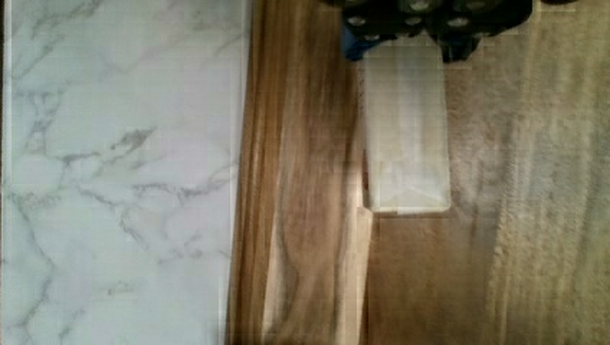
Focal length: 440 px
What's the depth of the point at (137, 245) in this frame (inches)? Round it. Roughly 13 inches.
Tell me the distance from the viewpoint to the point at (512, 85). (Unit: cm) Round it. 26 centimeters, roughly.
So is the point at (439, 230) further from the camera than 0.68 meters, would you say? No
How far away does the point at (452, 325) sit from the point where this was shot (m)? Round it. 0.28 meters.
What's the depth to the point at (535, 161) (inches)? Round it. I'd say 10 inches.
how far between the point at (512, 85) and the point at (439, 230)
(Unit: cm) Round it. Looks like 10 centimeters.
